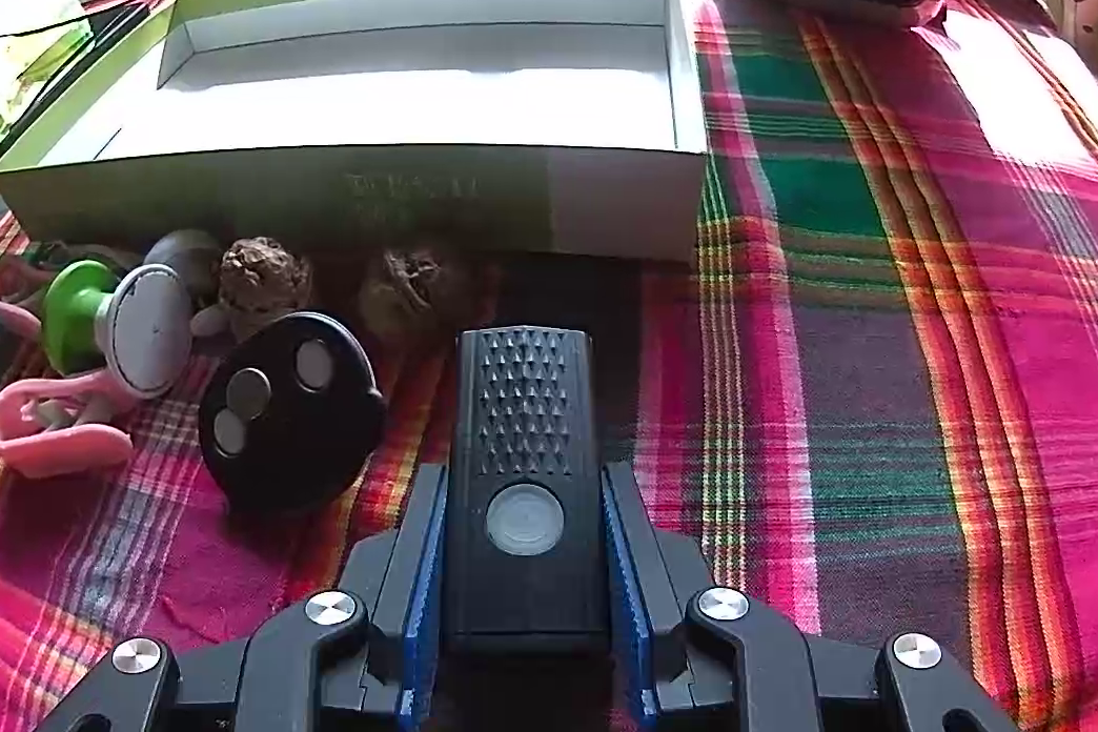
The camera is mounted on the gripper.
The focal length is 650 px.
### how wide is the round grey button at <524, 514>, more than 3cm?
No.

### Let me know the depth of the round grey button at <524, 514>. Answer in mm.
I'd say 103mm.

